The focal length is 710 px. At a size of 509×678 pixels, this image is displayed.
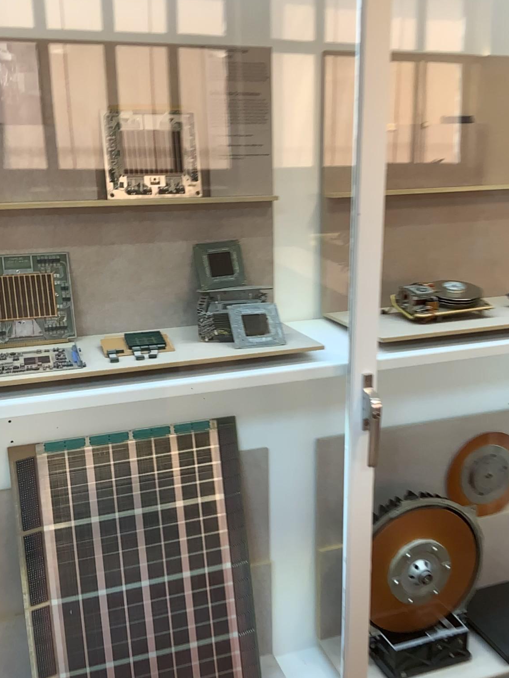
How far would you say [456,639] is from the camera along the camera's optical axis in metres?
1.87

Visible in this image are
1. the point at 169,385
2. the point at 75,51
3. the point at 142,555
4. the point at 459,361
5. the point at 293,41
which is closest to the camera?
the point at 169,385

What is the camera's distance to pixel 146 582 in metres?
1.68

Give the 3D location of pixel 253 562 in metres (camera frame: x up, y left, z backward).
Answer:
(-0.57, 0.00, -1.82)

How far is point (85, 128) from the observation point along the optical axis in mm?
1462

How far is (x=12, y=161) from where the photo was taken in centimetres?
144

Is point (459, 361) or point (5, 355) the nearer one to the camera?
point (5, 355)

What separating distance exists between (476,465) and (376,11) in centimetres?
126

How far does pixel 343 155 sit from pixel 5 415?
93 cm

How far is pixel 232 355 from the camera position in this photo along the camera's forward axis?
4.62 feet

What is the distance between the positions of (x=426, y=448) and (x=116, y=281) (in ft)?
3.19

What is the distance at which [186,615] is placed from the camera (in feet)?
5.60

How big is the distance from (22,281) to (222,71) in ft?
2.00

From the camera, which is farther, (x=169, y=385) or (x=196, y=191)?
(x=196, y=191)

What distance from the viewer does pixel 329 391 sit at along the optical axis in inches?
73.0

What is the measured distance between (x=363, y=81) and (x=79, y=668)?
4.59 feet

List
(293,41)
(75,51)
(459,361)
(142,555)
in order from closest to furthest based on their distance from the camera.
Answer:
1. (75,51)
2. (293,41)
3. (142,555)
4. (459,361)

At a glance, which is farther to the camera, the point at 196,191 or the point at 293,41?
the point at 293,41

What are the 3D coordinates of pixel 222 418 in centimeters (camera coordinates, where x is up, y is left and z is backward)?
(-20, 8, -175)

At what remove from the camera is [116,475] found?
1.67 m

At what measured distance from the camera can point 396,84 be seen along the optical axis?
5.51 ft

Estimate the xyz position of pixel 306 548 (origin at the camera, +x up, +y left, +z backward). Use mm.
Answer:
(-567, -140, -1922)

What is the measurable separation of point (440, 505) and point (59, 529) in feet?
3.13
